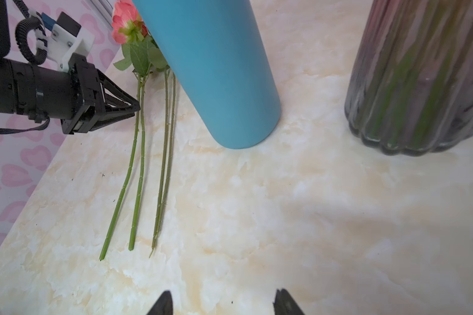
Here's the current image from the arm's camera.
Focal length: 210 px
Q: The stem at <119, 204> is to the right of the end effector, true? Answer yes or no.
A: no
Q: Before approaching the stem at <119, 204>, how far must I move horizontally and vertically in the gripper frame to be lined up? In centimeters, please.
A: 16.3 centimeters left, 8.9 centimeters down
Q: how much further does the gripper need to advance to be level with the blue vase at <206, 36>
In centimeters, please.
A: 12.5 centimeters
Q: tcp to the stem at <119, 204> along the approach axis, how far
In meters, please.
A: 0.223 meters
